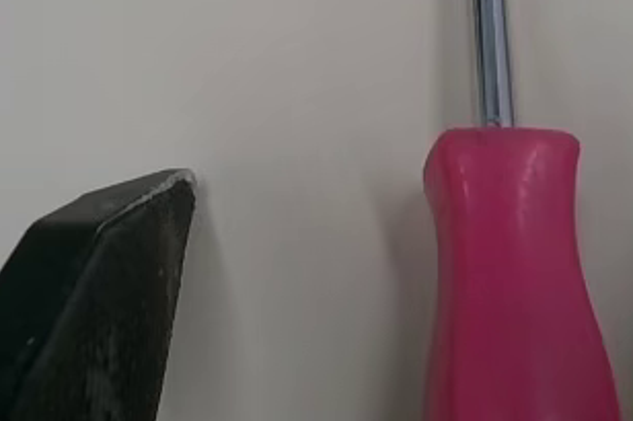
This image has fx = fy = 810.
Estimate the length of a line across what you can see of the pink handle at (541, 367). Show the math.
Real size ≈ 1.8 cm
Edge pixels: (430, 371), (608, 366)
Size in pixels = sqrt((608 - 430)^2 + (371 - 366)^2) = 178 px
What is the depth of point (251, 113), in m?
0.109
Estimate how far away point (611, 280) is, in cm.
10.2
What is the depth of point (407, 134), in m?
0.109
